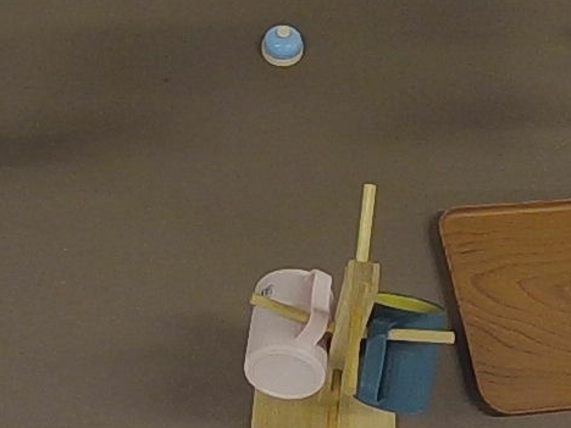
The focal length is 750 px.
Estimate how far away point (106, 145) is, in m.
1.06
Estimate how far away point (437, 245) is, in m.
0.97
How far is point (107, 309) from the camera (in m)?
0.92
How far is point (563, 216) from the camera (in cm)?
99.3
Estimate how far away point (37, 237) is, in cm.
97.0
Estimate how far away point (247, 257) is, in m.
0.96
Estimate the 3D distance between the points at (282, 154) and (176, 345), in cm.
30.3
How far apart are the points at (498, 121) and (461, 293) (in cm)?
28.7
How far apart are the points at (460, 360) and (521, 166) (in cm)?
30.1
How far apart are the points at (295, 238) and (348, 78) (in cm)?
28.3
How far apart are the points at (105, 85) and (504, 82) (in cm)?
59.9
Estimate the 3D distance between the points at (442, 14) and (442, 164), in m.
0.29
